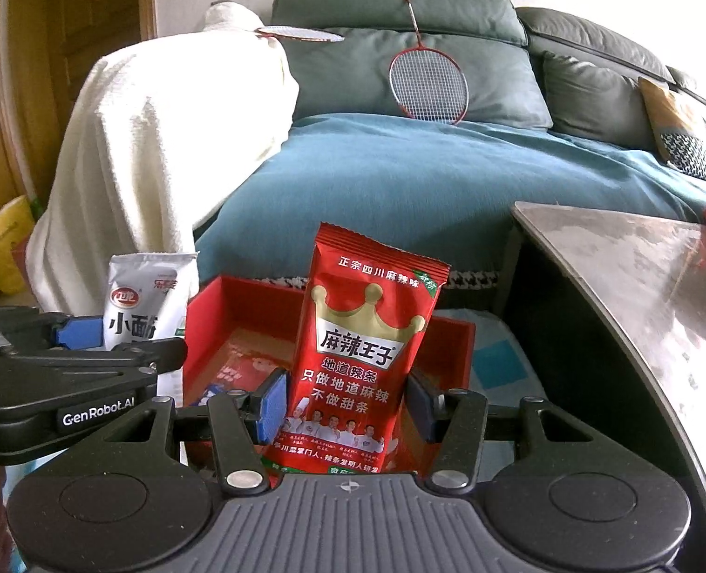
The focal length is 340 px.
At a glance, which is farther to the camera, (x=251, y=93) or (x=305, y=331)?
(x=251, y=93)

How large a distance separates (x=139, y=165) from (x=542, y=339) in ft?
1.517

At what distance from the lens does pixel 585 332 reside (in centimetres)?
23.9

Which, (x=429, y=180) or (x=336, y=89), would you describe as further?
(x=336, y=89)

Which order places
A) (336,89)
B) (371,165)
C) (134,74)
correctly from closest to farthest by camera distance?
(134,74) < (371,165) < (336,89)

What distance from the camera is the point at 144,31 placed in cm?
89.6

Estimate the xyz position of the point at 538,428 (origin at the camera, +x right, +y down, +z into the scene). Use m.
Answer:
(0.044, 0.033, 0.069)

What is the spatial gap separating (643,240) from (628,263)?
89 millimetres

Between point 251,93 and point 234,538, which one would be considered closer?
point 234,538

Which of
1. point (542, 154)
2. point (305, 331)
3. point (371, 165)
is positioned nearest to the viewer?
point (305, 331)

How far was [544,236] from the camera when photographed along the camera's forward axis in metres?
0.289

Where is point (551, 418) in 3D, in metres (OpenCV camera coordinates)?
(0.051, 0.034, 0.074)

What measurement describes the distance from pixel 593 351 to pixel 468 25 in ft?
3.234

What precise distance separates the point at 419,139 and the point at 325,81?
0.332m

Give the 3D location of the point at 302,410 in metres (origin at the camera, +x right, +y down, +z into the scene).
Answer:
(-0.020, 0.050, 0.133)

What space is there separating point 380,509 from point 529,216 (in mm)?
343

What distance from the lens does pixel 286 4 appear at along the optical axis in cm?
74.6

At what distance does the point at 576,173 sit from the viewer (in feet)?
1.445

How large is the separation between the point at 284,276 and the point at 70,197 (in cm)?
31.9

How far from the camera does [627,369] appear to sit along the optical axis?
0.177 m

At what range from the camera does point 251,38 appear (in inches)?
19.78

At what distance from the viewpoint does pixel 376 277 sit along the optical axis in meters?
0.138

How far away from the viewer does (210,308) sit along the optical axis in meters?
0.369
